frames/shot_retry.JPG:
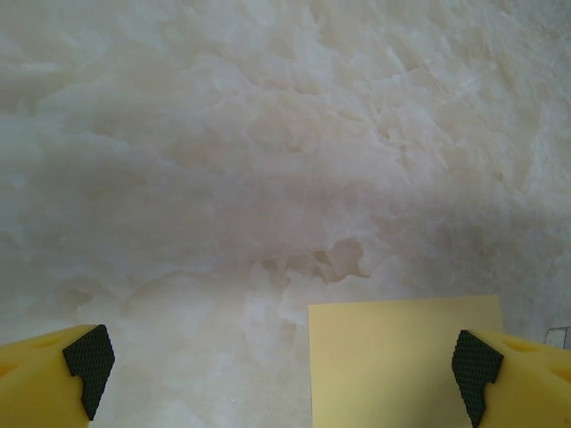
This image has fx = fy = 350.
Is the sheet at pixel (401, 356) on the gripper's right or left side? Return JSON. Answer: {"value": "right"}
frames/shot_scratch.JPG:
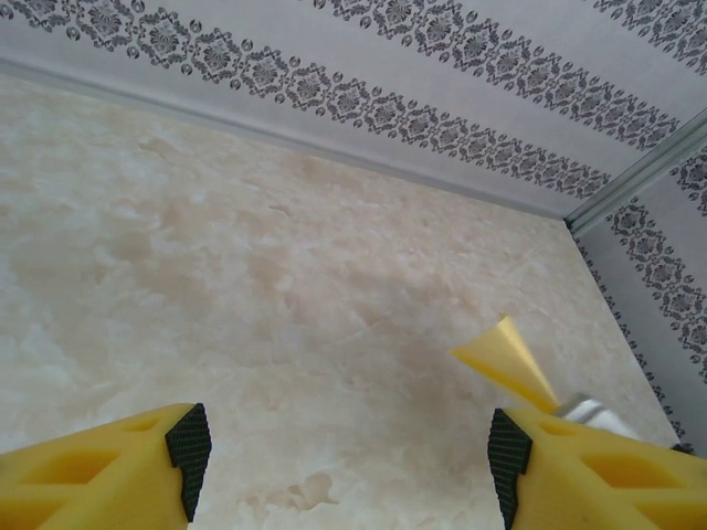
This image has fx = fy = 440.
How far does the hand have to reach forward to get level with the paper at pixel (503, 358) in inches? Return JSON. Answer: {"value_in": 8.7}
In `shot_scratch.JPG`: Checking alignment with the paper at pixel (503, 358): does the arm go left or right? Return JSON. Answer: {"value": "right"}
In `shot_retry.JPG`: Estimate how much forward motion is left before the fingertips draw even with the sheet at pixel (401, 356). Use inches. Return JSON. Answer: {"value_in": 4.0}
